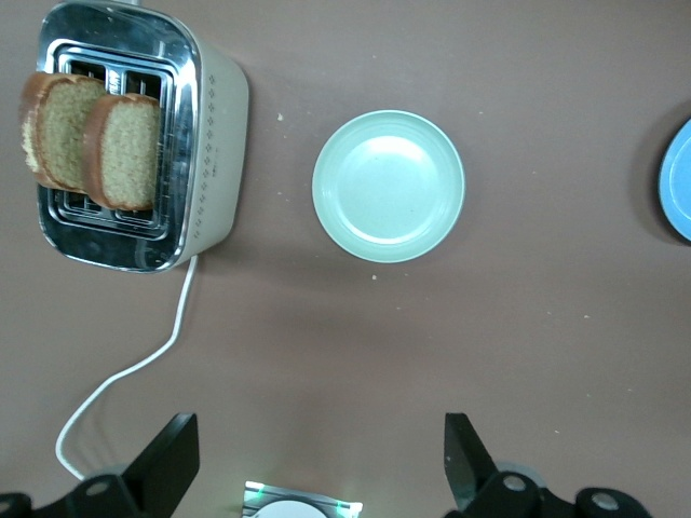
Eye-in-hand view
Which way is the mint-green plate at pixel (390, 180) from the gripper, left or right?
right

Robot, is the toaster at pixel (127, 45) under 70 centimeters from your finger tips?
yes

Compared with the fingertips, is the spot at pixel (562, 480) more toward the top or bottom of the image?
bottom

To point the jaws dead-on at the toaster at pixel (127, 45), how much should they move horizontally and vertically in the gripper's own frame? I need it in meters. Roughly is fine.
left 0.19, up 0.24

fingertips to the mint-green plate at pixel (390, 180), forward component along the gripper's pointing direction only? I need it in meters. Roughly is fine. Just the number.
0.41

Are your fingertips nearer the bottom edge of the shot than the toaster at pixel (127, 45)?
yes

